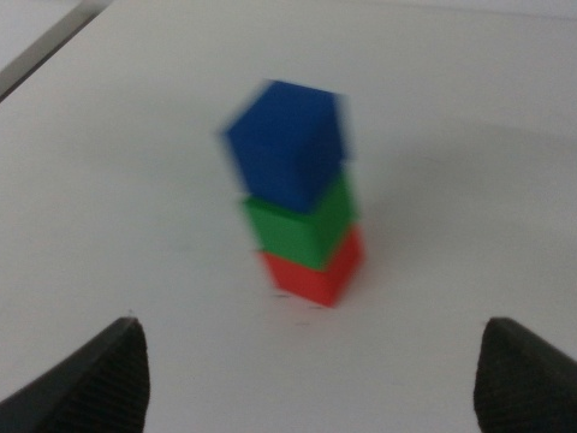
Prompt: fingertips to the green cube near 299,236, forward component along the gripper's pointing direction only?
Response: Around 202 millimetres to go.

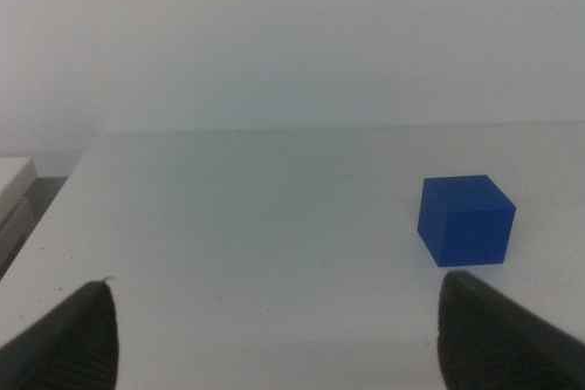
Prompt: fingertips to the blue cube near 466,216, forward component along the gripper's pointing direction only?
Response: Around 245 millimetres to go.

